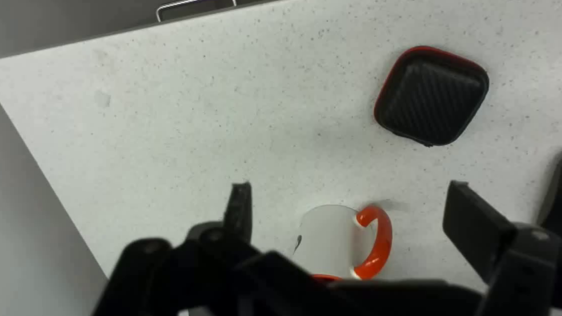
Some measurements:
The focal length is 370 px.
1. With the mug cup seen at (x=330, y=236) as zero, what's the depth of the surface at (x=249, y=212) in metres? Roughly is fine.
-0.21
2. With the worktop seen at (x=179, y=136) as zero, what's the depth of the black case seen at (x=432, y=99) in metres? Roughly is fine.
-0.11
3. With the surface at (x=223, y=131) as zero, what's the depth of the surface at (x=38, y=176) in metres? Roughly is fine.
0.16
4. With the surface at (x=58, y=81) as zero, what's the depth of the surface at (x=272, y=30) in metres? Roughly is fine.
-0.08
